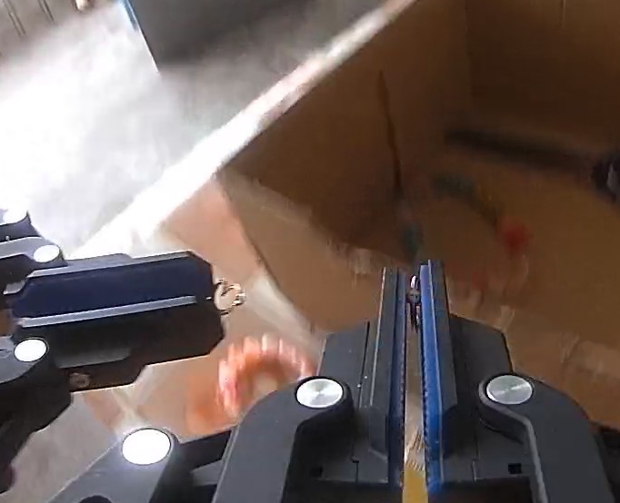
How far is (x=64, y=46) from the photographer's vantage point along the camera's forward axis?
6.289ft

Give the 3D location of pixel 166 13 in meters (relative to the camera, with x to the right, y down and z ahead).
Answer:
(-0.427, -0.651, 1.449)

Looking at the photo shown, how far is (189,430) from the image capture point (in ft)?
0.944

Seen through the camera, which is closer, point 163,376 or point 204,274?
point 204,274

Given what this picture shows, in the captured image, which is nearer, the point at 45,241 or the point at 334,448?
the point at 334,448

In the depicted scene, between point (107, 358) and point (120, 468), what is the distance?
6.1cm

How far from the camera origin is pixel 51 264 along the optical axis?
6.00 inches

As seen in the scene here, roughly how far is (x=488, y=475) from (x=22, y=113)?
1941 mm

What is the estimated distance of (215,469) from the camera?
0.265ft

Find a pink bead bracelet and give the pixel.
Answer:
[245, 369]

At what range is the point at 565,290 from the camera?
0.276 metres

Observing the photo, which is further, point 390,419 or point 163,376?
point 163,376

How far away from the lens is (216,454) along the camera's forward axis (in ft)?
0.274

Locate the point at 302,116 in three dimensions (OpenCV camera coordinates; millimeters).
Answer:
(-4, -63, 260)

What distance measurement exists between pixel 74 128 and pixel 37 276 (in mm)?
1512

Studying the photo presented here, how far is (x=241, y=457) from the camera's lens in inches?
2.92

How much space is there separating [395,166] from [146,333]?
0.771ft

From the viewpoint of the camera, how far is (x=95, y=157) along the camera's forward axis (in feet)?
4.461
